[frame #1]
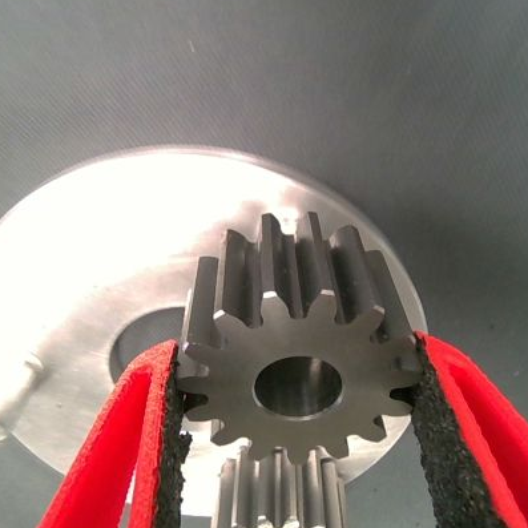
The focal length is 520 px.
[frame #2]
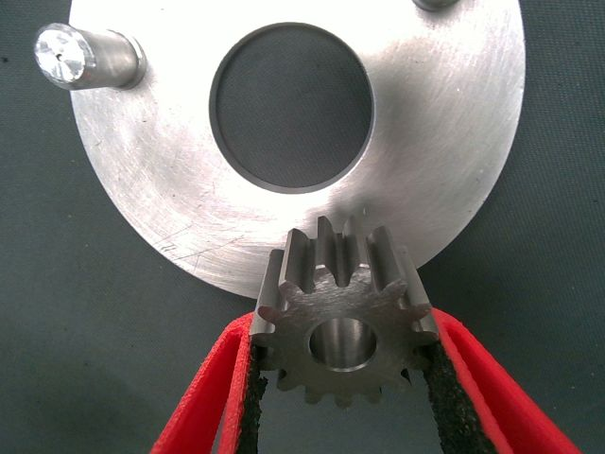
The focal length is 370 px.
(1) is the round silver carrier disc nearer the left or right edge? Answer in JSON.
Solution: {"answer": "right"}
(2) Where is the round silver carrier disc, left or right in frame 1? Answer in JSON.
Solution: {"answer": "left"}
